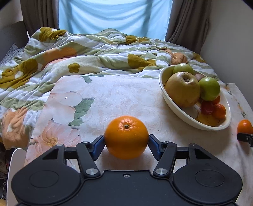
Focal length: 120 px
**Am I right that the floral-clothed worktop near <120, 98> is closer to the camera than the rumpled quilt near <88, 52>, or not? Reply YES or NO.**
YES

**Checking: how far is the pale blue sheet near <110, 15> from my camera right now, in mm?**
1009 mm

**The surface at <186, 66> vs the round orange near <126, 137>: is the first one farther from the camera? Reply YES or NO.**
YES

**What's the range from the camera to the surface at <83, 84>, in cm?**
24.6 cm

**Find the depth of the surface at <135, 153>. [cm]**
12.9 cm

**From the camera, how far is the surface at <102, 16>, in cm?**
100.5 cm

